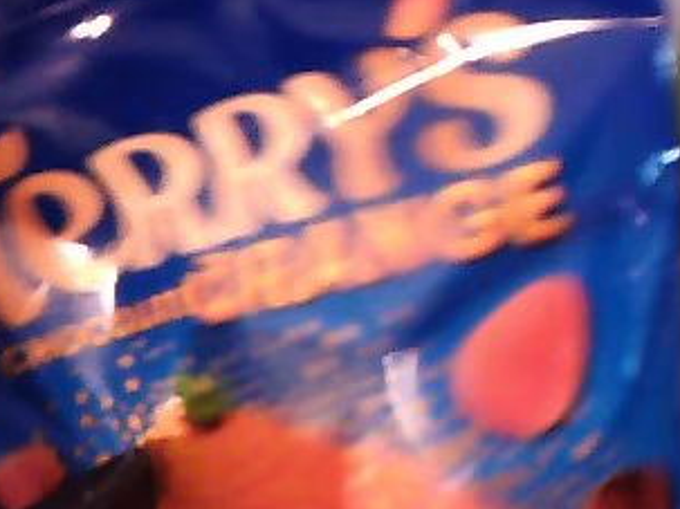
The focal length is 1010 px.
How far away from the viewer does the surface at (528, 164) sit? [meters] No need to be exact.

Approximately 0.11 m

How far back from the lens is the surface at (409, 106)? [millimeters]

Approximately 116 mm

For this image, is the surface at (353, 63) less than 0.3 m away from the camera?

Yes

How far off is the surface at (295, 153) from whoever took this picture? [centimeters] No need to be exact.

Approximately 12 cm

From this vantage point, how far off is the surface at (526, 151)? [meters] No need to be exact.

Approximately 0.11 m

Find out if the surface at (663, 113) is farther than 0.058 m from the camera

Yes

